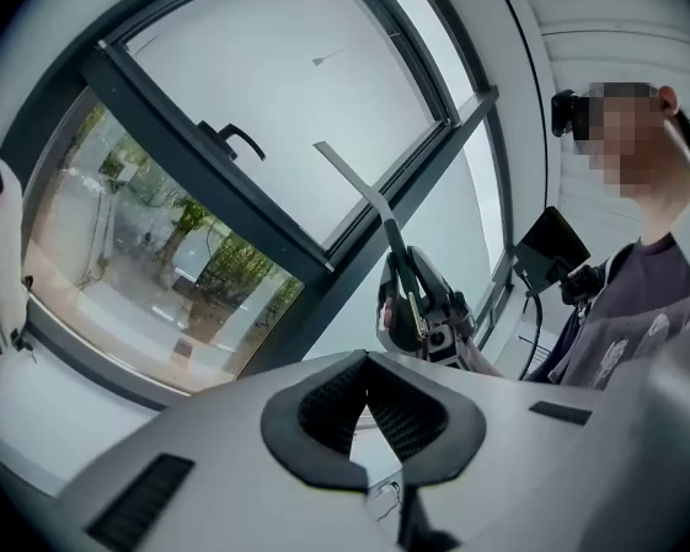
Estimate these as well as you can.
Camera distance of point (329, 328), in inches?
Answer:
approx. 25.0 inches
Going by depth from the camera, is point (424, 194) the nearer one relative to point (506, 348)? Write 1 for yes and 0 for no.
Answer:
1
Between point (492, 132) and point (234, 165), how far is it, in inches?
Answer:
approx. 63.1 inches
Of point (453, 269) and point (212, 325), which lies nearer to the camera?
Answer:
point (212, 325)
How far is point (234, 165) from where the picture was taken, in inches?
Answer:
approx. 13.1 inches
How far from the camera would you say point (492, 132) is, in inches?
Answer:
approx. 33.8 inches
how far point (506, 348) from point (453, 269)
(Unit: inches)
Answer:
approx. 77.9 inches
